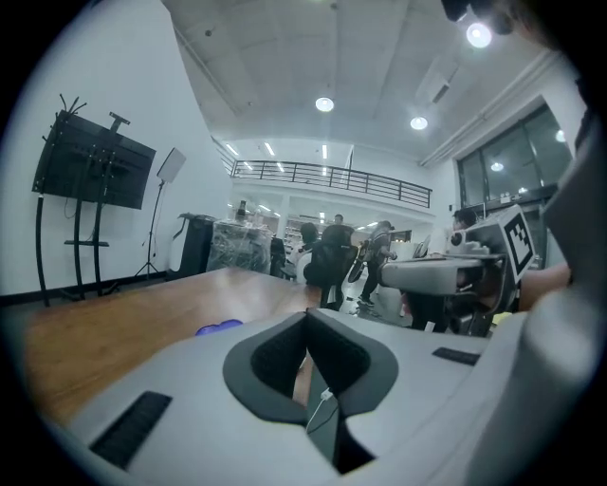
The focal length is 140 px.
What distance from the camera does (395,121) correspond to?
352.9 cm

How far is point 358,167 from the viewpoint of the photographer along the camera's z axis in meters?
4.744

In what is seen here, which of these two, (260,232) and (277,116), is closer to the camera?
(260,232)

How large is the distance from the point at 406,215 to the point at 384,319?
3894 mm

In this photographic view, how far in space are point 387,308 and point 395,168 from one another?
4982 millimetres

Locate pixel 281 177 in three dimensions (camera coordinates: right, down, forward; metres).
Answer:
(-0.846, -2.326, 4.924)

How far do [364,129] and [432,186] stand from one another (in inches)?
132.24

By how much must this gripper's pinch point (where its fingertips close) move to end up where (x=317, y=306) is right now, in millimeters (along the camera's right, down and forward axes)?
(45, 219, 457)

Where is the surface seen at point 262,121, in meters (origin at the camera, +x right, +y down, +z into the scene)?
(-1.650, -4.692, 4.526)

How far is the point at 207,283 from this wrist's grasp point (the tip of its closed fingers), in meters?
0.618

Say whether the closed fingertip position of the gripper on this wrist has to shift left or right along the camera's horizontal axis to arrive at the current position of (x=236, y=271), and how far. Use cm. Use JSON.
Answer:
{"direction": "left", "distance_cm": 41.6}

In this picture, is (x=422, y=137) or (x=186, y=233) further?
(x=422, y=137)

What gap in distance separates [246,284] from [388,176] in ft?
18.979

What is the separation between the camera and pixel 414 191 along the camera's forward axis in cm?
441.9

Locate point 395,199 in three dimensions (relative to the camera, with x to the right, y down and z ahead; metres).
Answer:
(3.081, -1.389, 4.267)

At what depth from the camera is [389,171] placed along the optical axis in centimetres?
458.4

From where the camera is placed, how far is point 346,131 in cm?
437.0

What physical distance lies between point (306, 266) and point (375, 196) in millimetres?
4179

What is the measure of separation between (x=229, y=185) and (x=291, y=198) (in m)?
2.243

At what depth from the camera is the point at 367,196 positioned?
14.093 feet

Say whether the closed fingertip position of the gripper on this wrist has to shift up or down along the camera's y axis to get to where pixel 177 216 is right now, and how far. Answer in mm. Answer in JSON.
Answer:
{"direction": "up", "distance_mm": 424}

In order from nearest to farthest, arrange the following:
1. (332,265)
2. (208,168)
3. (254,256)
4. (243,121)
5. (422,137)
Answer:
1. (332,265)
2. (254,256)
3. (208,168)
4. (422,137)
5. (243,121)

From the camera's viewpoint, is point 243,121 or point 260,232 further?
point 243,121

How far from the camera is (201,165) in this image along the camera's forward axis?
1996 mm

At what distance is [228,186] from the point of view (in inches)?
113.88

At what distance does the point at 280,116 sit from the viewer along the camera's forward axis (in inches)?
169.04

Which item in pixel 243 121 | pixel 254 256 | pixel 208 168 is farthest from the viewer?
pixel 243 121
